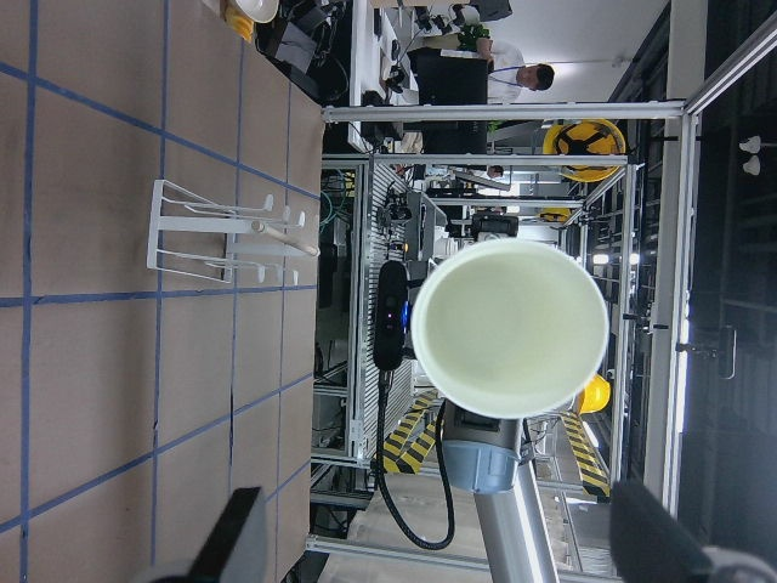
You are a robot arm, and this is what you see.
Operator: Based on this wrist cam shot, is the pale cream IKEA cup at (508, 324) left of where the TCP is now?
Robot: No.
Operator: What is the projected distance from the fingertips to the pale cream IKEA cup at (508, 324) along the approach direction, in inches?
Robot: 8.2 inches or so.
